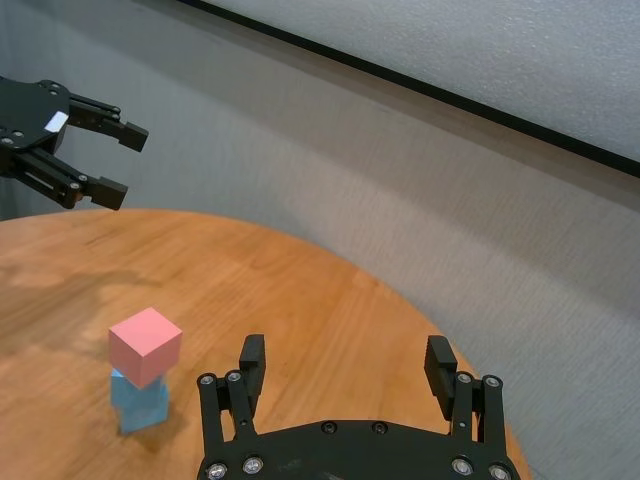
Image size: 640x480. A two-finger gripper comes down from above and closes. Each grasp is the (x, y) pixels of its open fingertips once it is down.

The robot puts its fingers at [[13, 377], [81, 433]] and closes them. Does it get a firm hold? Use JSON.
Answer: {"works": false, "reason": "misses"}

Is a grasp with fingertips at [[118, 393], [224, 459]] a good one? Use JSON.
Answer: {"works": false, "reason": "finger_hits_object"}

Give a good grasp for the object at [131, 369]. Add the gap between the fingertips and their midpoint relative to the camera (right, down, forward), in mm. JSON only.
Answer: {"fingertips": [[91, 403], [185, 333]], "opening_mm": 76, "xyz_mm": [-114, 79, 254]}

